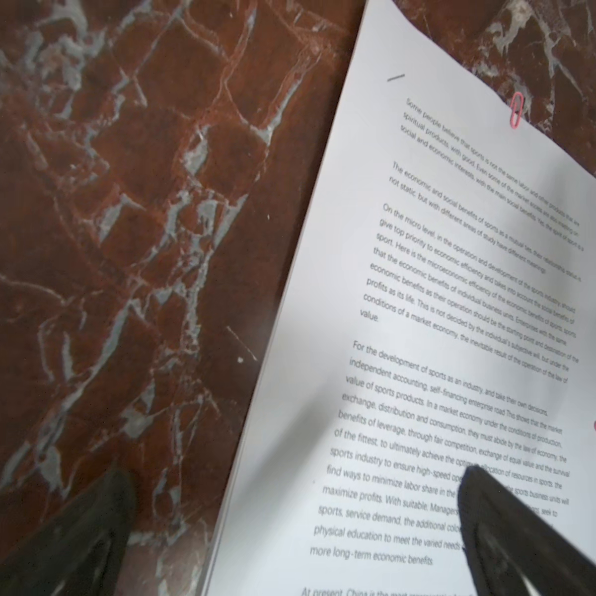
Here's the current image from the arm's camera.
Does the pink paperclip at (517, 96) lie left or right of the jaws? For alignment with the pink paperclip at (517, 96), the direction of travel is right.
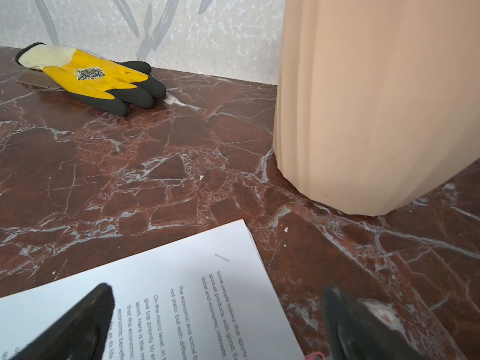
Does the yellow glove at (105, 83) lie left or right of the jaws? For alignment with the yellow glove at (105, 83), the direction of travel is left.
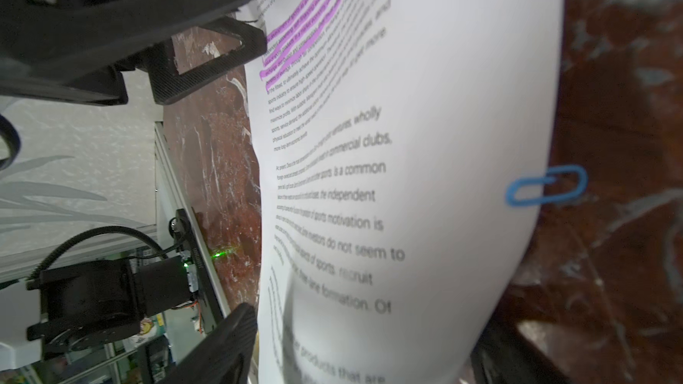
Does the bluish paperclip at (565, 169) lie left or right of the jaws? For alignment with the bluish paperclip at (565, 169), the direction of travel is right.
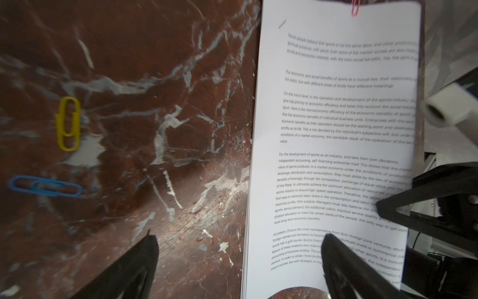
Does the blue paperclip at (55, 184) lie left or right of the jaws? For alignment with the blue paperclip at (55, 184), the direction of travel is left.
